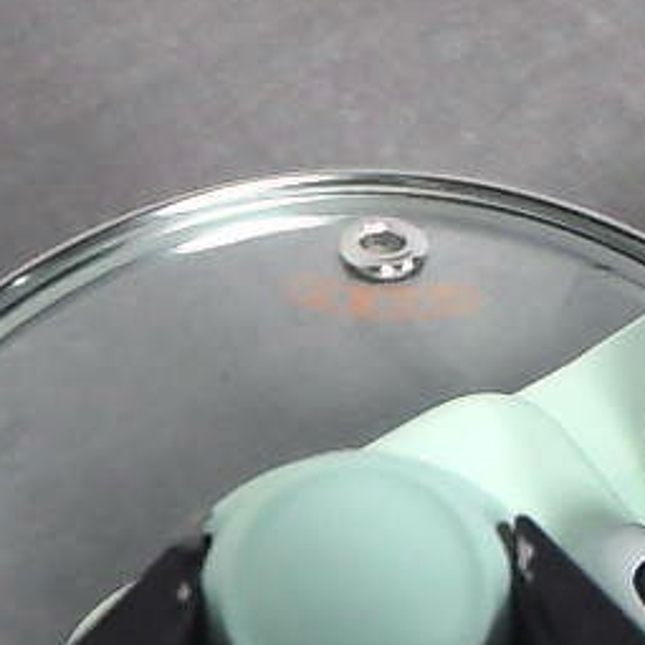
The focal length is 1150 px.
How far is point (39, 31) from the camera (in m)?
0.539
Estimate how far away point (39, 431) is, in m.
0.158
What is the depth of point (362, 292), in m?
0.175
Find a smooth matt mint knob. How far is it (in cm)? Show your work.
Pixel: (357, 562)
Opposite edges: (208, 617), (504, 617)
Size in pixels = 504 − 208 = 296 px
Actual size ≈ 2.6 cm
Distance = focal length × actual size ÷ size in pixels = 1150 × 2.6 ÷ 296 = 10.1 cm
